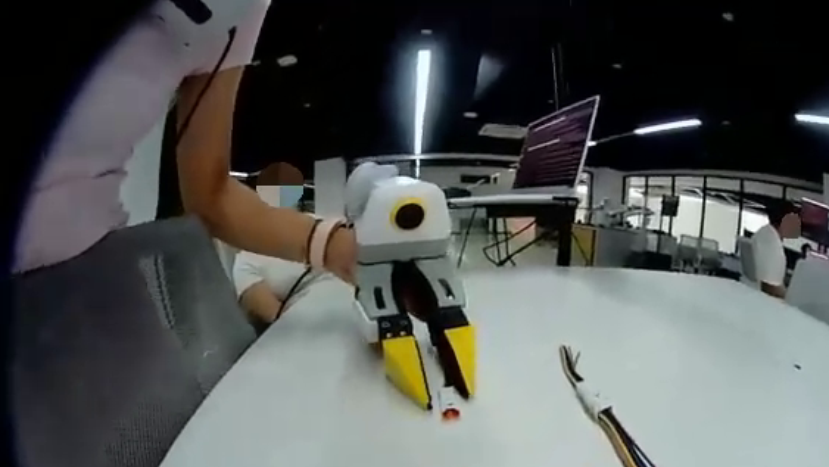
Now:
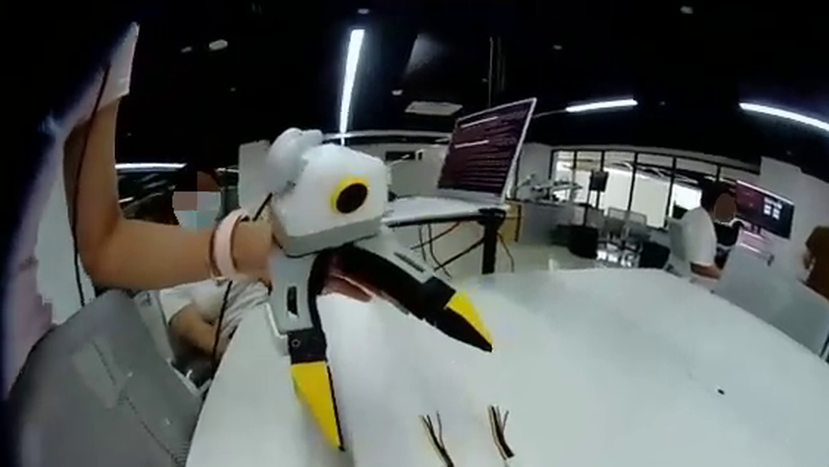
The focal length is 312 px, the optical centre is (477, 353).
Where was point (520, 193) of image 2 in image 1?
[594, 218]
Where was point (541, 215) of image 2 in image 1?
[615, 241]
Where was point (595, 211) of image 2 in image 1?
[668, 238]
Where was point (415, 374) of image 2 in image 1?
[485, 324]
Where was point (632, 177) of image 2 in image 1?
[702, 203]
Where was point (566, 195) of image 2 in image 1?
[639, 221]
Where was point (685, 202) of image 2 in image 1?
[754, 227]
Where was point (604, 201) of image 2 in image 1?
[676, 227]
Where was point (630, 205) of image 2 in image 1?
[702, 232]
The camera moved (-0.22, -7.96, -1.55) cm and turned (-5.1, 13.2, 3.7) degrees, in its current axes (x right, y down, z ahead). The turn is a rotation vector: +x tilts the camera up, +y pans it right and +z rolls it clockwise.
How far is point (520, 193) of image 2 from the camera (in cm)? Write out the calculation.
In image 1: (594, 218)
Lens distortion: too large to triangulate
Depth by eye ≈ 481.1 cm
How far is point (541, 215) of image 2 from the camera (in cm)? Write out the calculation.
In image 1: (615, 241)
Lens distortion: too large to triangulate
Depth by eye ≈ 470.6 cm
